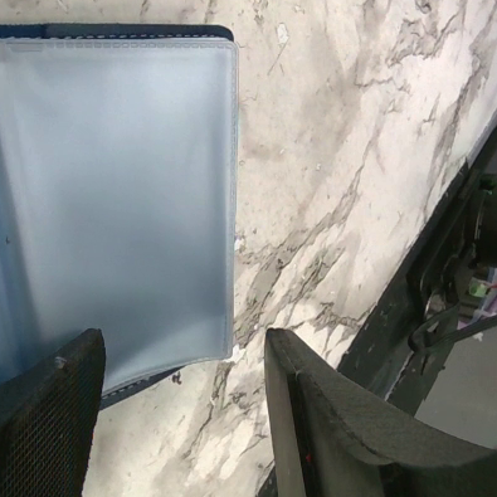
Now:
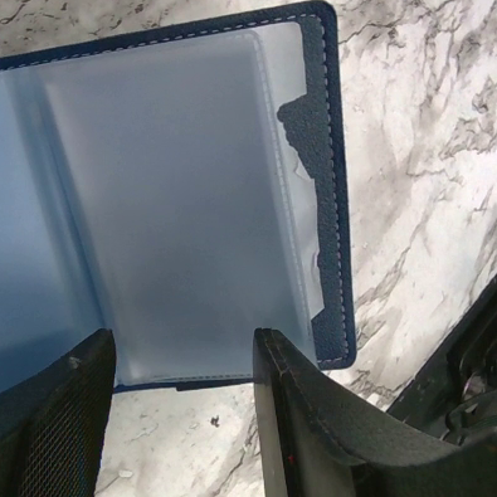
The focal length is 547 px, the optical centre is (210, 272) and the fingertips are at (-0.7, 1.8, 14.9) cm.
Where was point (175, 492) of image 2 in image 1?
[142, 461]
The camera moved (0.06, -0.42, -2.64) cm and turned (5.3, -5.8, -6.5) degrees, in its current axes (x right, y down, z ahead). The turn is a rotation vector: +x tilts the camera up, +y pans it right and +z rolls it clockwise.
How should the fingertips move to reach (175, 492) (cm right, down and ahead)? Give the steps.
In image 1: (142, 461)
Lens distortion: small
Without the rotation = (142, 461) rotated by (-5.3, 5.8, 6.5) degrees = (172, 511)
Parallax in y = 511 - 492 = 19 px
Pixels from centre = 511 - 272 = 239 px
Depth = (focal length * move down - pixels from centre * move ahead) / parallax = (547 * (-0.42) - 239 * (-2.64)) / 19 = (-229.74 - (-630.96)) / 19 = 401.22 / 19 = 21.1 cm
Right of the camera = (x - centre x) * depth / focal length = (175 - 210) * 21.1 / 547 = -1.4 cm
Down from the camera = (y - centre y) * depth / focal length = (492 - 272) * 21.1 / 547 = 8.5 cm
From the fingertips = (right, down, depth) - fingertips = (-1.4, 8.5, 21.1) - (-0.7, 1.8, 14.9) = (-0.7, 6.7, 6.2) cm
Between the fingers? no
